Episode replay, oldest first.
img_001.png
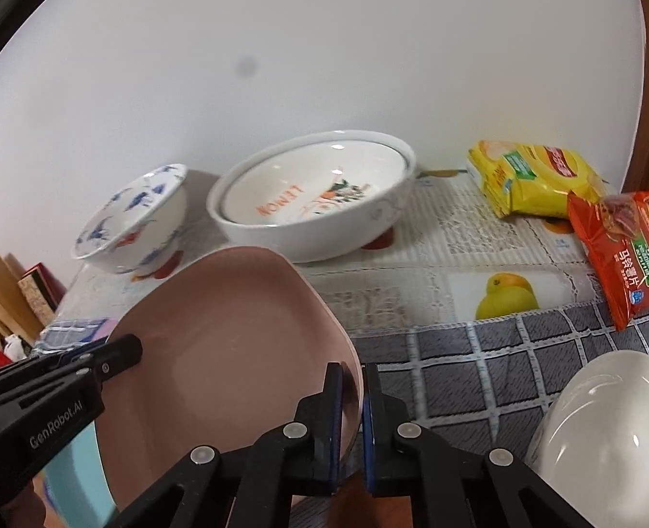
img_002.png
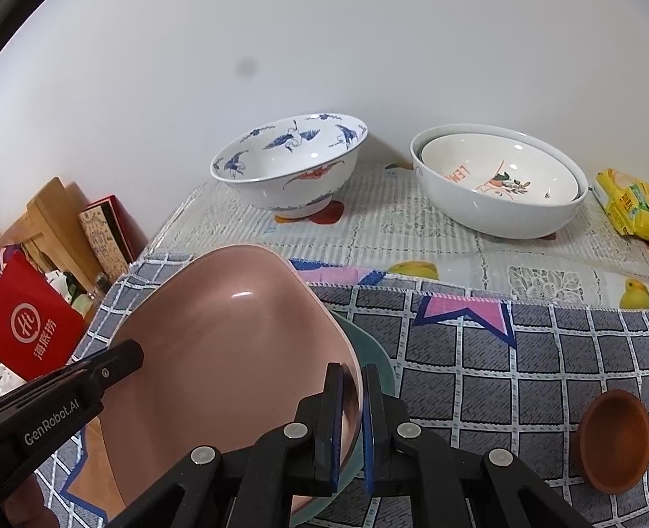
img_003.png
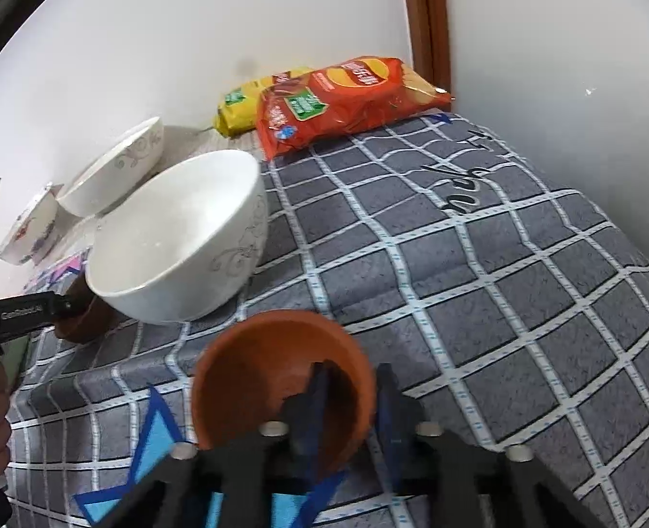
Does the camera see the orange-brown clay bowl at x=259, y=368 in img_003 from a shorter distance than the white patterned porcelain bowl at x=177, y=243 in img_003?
Yep.
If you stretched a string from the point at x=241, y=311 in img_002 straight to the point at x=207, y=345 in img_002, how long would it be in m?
Roughly 0.027m.
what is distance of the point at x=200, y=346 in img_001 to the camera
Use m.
Roughly 0.154m.
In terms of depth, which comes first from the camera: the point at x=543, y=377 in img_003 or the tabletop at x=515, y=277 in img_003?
The point at x=543, y=377 in img_003.
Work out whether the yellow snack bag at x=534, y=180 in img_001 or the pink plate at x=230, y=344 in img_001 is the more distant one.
The yellow snack bag.
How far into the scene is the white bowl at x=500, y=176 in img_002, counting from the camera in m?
Roughly 0.319m.
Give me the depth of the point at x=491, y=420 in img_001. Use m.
Roughly 0.134m.
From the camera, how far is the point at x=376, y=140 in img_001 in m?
Roughly 0.308m.
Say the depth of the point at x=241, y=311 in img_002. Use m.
Roughly 0.160m.
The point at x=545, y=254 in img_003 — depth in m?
Roughly 0.140m.
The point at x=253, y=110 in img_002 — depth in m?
Roughly 0.393m.
